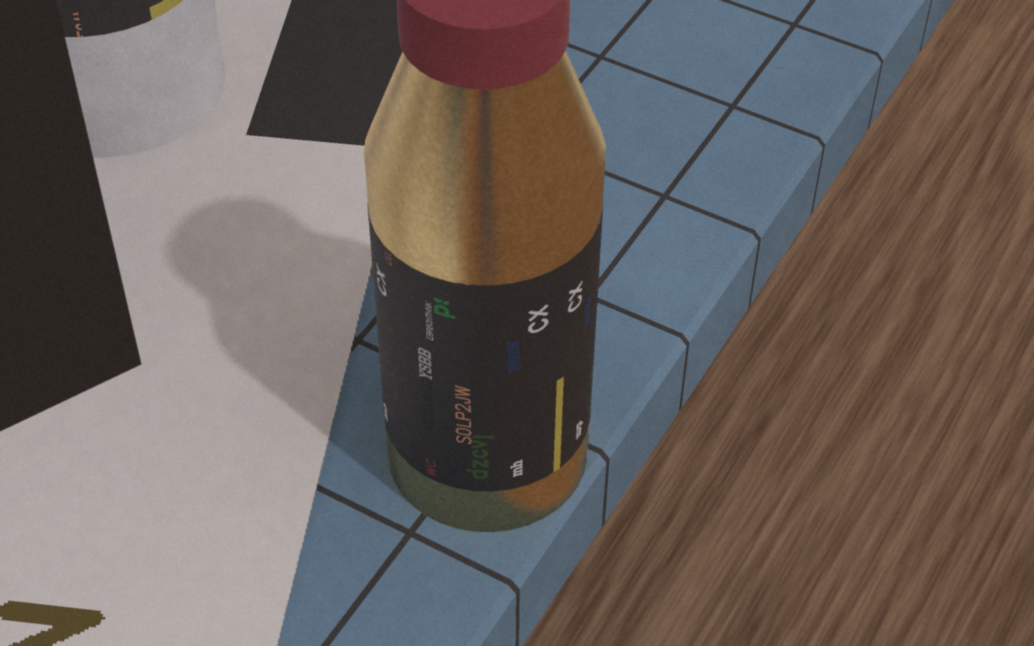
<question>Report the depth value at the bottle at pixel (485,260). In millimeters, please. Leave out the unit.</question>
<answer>319</answer>
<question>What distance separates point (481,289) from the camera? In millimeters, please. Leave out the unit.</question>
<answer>325</answer>
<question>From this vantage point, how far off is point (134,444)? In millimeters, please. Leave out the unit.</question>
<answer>397</answer>
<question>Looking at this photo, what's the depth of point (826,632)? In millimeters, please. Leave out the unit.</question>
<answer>1233</answer>
